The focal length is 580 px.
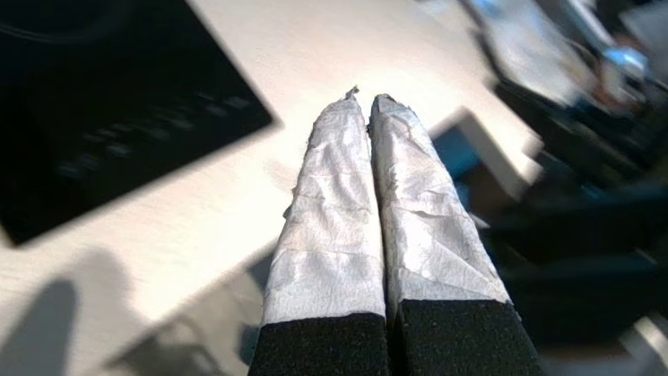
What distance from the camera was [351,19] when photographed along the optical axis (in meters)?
0.90

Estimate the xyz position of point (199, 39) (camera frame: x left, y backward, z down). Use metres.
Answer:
(0.158, -0.667, -0.175)

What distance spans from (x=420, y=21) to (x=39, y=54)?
68.8cm

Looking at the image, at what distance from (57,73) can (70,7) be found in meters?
0.09

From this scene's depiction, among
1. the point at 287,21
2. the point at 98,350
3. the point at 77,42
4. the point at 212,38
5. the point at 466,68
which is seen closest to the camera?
the point at 98,350

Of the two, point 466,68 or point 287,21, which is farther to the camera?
point 466,68

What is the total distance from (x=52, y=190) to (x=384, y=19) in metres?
0.66

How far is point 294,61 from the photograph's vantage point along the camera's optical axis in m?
0.76

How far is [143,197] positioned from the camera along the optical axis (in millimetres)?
518

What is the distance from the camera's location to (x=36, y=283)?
1.403 feet

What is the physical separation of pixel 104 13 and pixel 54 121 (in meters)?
0.16

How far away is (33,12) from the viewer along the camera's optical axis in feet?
1.78

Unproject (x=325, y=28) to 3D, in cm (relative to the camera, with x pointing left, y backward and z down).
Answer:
(1.4, -84.6, -23.7)

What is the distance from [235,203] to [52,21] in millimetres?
254

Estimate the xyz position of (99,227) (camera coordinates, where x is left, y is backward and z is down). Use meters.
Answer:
(0.195, -0.478, 0.032)

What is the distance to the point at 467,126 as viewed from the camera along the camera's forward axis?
3.074 feet

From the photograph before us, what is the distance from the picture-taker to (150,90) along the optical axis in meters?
0.58

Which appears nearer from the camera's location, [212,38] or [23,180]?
[23,180]

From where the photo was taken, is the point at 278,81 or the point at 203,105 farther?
the point at 278,81

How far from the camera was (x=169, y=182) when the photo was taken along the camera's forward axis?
1.781ft

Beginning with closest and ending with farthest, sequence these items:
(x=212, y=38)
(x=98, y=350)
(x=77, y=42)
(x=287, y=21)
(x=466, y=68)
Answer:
(x=98, y=350), (x=77, y=42), (x=212, y=38), (x=287, y=21), (x=466, y=68)

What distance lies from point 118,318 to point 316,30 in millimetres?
521

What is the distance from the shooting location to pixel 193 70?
635mm
